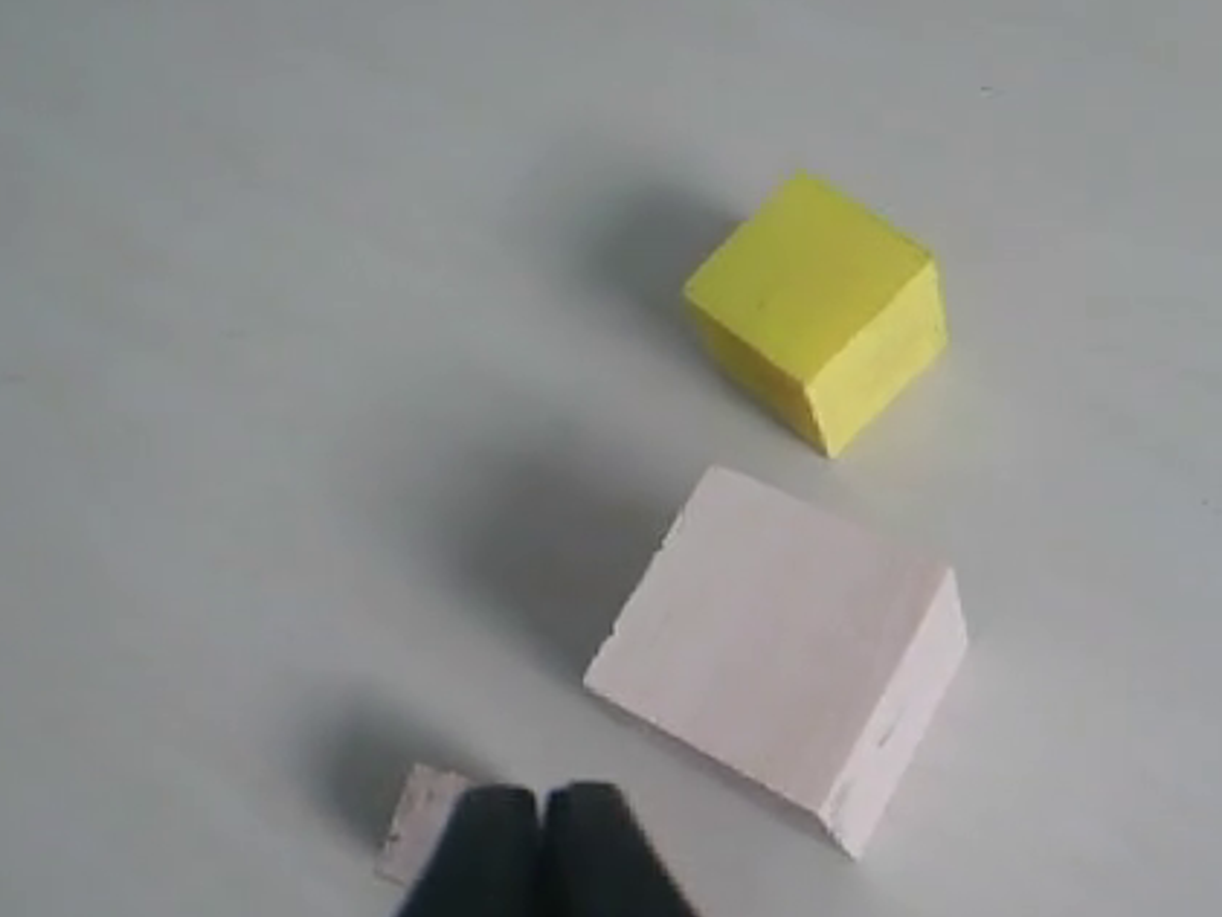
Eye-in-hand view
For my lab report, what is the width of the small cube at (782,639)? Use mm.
about 104 millimeters
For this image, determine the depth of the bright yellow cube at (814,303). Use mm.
about 476 millimeters
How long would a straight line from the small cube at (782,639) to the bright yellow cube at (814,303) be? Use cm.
about 12.5 centimeters
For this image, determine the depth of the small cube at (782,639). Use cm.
about 41.3 centimeters
